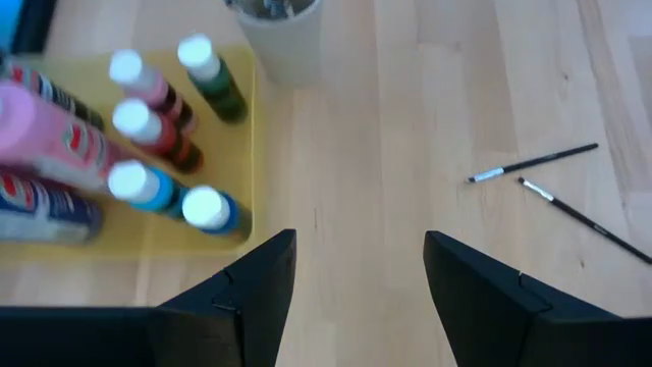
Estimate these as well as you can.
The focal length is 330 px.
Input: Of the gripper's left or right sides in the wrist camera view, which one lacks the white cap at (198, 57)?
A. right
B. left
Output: A
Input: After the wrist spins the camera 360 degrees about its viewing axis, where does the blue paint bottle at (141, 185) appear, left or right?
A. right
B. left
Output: B
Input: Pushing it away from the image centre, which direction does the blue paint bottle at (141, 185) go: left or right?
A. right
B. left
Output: B
